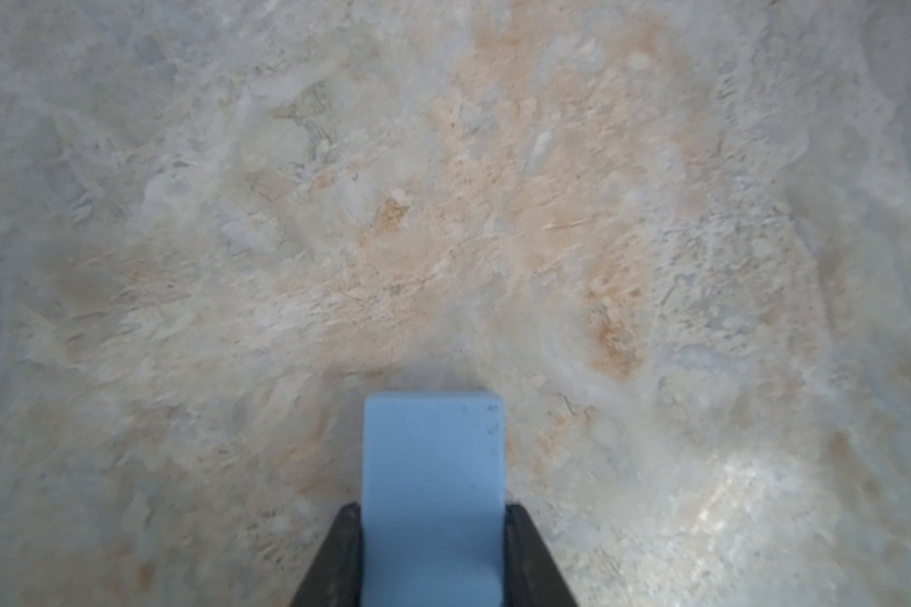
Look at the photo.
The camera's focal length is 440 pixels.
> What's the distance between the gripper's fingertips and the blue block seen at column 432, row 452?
0.6 in
